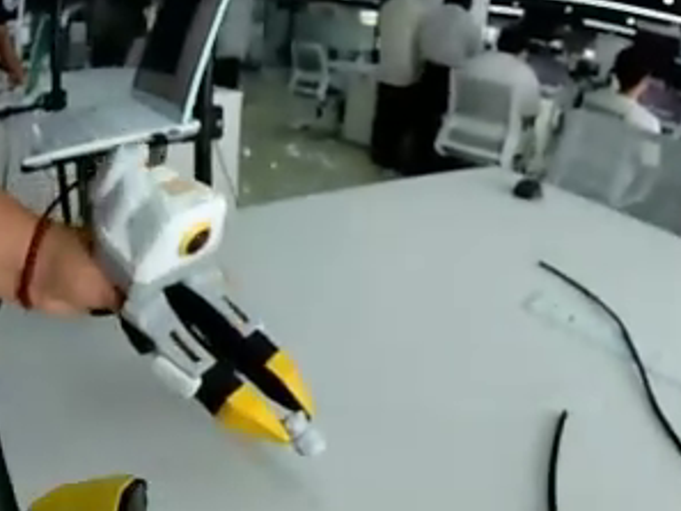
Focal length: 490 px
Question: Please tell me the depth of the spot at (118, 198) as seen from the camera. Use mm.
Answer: 262 millimeters.

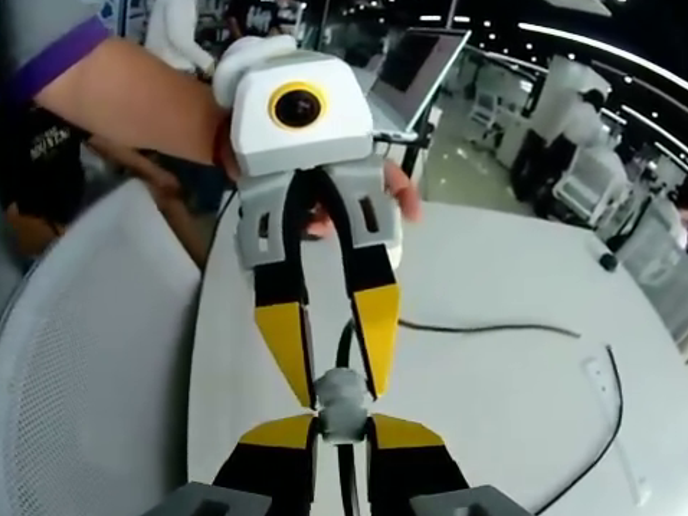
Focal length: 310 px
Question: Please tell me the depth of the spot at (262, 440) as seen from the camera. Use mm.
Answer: 80 millimeters.

